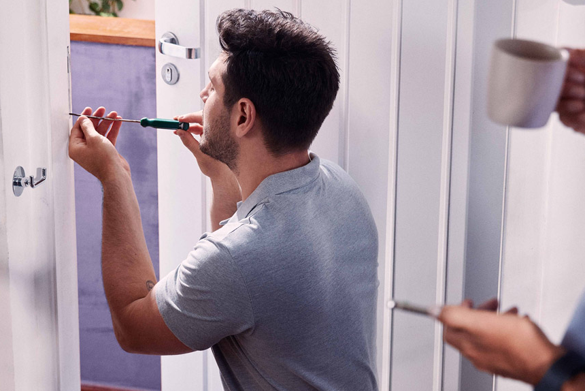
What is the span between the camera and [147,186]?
10.0 ft

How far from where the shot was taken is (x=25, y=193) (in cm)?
198

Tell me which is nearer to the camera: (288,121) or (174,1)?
(288,121)

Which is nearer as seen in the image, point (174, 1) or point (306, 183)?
point (306, 183)

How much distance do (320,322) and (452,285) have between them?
41cm

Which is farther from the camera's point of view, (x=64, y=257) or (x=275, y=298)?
(x=64, y=257)

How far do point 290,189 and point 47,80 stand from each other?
51 centimetres

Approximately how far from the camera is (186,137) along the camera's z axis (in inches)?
80.7

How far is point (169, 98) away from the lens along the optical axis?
2.24 meters

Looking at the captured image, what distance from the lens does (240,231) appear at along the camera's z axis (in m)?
1.71

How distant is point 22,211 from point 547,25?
3.24 ft

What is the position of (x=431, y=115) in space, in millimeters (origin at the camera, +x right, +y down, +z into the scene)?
(251, -145, 2000)

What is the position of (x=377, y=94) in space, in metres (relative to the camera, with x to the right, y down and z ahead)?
(0.16, -0.19, 2.03)

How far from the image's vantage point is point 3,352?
207 centimetres

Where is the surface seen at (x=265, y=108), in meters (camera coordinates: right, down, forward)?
(-0.04, -0.14, 1.80)

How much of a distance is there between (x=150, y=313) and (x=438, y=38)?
71cm

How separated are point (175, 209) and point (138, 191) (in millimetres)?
804

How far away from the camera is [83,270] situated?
310 cm

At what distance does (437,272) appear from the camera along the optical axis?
207 cm

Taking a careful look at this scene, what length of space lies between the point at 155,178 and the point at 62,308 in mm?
939

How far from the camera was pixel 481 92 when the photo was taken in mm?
1941
